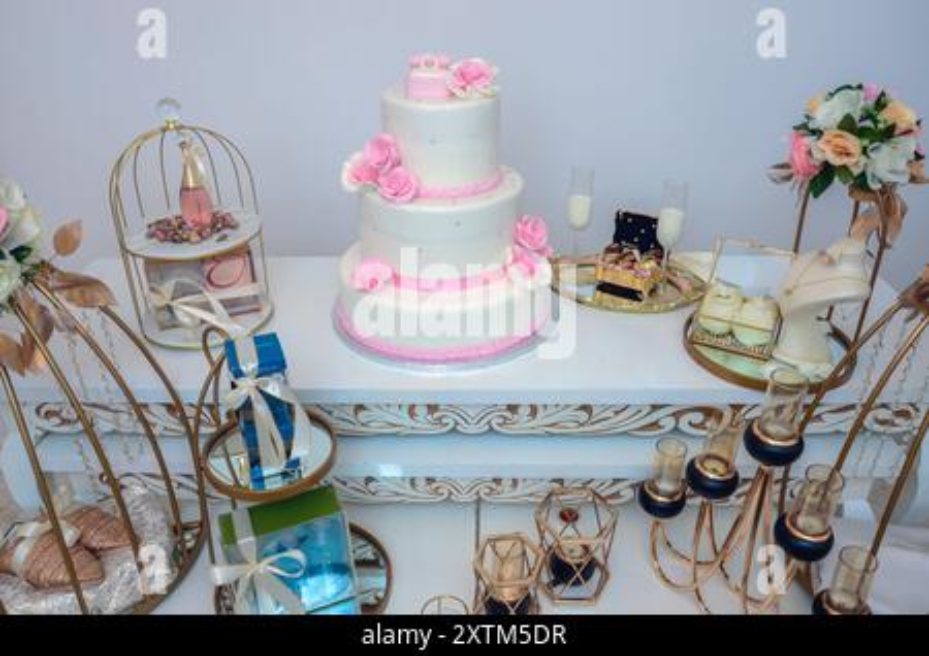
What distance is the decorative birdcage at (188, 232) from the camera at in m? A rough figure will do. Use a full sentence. The estimated depth of the decorative birdcage at (188, 232) from the camera is 1.6m.
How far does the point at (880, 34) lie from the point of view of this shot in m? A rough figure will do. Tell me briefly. The point at (880, 34) appears at a camera distance of 2.1m.
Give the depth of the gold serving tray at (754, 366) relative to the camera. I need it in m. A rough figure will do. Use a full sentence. The distance between the camera and the gold serving tray at (754, 366) comes out to 1.6m.
